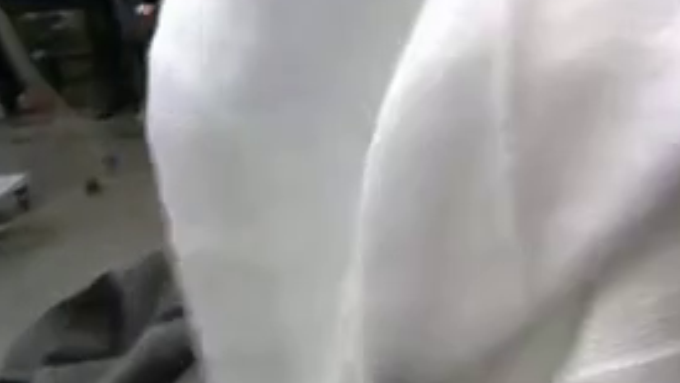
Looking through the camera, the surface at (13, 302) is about 3308 mm away.
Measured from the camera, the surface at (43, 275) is 3545 mm away.
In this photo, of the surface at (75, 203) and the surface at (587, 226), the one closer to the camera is the surface at (587, 226).
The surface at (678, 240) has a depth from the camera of 71 mm.
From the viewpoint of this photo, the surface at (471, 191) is 86 mm away.
